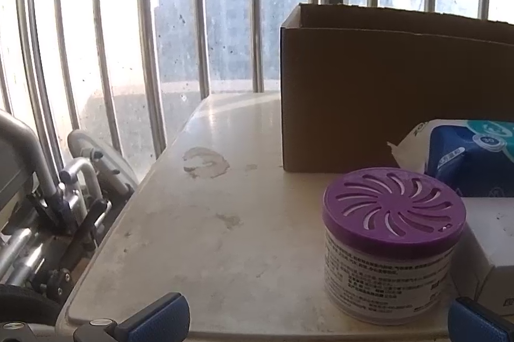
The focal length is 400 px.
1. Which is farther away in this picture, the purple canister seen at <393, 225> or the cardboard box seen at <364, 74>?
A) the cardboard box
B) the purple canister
A
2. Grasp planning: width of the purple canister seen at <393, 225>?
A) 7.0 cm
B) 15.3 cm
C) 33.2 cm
A
